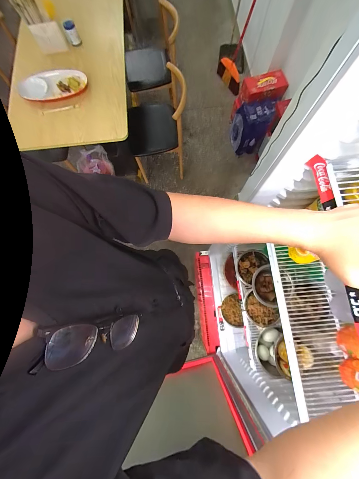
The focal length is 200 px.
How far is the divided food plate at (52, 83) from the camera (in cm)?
94.6
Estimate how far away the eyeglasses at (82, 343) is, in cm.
23.7
